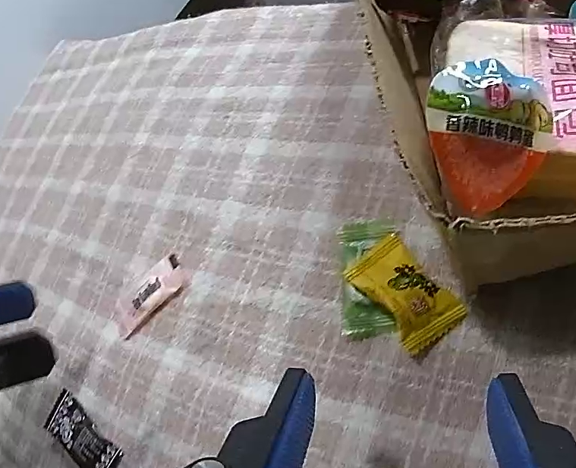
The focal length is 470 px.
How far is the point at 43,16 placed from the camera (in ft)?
1.479

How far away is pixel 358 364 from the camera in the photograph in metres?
0.175

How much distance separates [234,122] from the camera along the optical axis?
264 millimetres

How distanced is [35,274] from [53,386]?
0.282ft

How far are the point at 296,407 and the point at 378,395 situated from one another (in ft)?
0.239

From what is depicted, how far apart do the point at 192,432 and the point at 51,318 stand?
132 mm

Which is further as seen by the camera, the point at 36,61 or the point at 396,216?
the point at 36,61

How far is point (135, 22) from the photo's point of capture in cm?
57.4

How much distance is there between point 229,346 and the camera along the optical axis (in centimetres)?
20.3

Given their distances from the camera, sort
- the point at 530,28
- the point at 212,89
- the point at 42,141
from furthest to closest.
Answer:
1. the point at 42,141
2. the point at 212,89
3. the point at 530,28

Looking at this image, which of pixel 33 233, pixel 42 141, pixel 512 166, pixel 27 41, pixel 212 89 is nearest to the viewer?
pixel 512 166

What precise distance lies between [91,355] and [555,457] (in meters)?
0.231

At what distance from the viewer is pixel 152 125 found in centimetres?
29.8

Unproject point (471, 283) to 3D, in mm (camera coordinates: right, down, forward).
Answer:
(63, 17, 151)

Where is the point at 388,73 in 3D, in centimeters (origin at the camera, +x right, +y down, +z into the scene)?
(3.5, -5.9, 16.3)

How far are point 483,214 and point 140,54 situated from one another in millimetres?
319

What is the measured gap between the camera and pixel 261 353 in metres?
0.195

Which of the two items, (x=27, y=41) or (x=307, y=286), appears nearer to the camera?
(x=307, y=286)

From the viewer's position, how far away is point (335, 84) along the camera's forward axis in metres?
0.246

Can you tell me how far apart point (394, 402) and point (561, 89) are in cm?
12.8

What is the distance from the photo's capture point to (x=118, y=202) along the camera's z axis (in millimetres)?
279

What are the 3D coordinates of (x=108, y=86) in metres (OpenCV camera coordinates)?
(-0.151, -0.119, 0.351)
